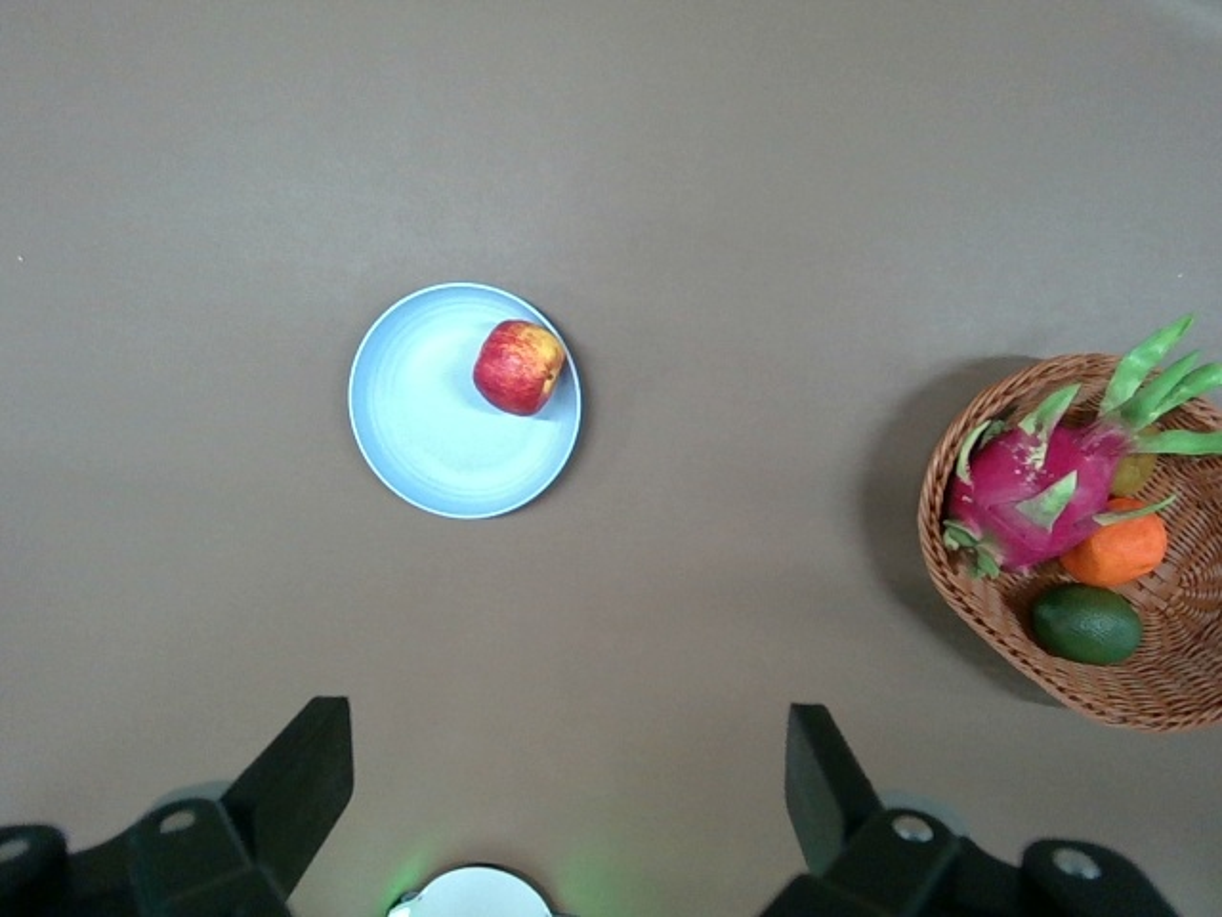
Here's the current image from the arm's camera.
What's the distance between the blue plate at (464, 459) and the basket at (1165, 688)?
623 mm

Let me know whether the apple exceeds 120 mm in width.
No

Tell me the distance between the camera and the basket.
612 mm

